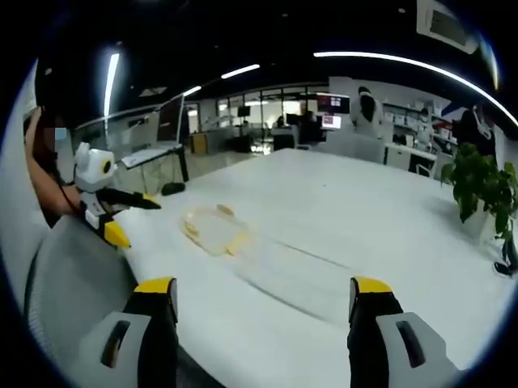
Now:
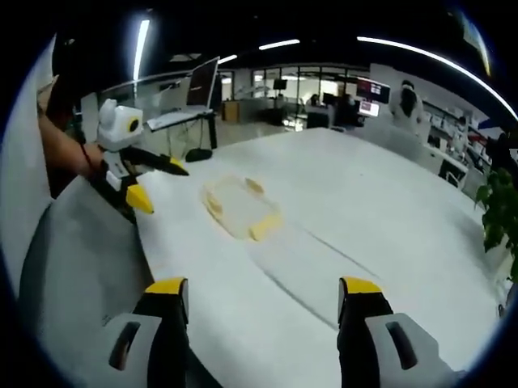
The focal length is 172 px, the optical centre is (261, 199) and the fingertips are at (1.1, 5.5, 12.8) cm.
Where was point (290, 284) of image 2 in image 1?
[273, 289]
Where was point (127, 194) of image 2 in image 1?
[105, 231]
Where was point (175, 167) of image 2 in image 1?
[148, 203]
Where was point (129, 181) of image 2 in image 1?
[106, 219]
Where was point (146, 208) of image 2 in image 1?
[123, 243]
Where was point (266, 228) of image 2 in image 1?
[240, 244]
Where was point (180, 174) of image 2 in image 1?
[154, 208]
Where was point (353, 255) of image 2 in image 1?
[329, 257]
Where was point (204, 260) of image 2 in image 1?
[188, 278]
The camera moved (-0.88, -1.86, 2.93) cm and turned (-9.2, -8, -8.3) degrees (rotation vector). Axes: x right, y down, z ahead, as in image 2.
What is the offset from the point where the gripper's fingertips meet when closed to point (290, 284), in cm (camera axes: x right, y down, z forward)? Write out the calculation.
Same point in image 1: (273, 289)
Lens distortion: small
With the camera's turn undone = (273, 289) rotated by (9.2, 8, 8.3) degrees = (285, 260)
Shift in y = 260 − 284 = -24 px
Pixels from centre = 260 − 199 = 61 px
Depth = (focal length × move down − pixels from centre × move ahead) / shift = (172 × (-1.86) − 61 × 2.93) / (-24) = (-319.92 − 178.73) / (-24) = -498.65 / (-24) = 20.8 cm
Right of the camera ≈ 3.8 cm
Down from the camera ≈ 11.6 cm
Offset = (right, down, depth) − fingertips = (3.8, 11.6, 20.8) − (1.1, 5.5, 12.8) = (2.7, 6.1, 8.0) cm
Would closing now pinch that exact spot? no
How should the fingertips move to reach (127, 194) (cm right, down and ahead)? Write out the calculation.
Same point in image 1: (105, 231)
Lens distortion: too large to triangulate
Estimated depth ≈ 18.8 cm
Right of the camera ≈ -19.0 cm
Down from the camera ≈ -0.7 cm
Offset = (right, down, depth) − fingertips = (-19.0, -0.7, 18.8) − (1.1, 5.5, 12.8) = (-20.1, -6.2, 6.0) cm
Would closing now pinch that exact spot? no
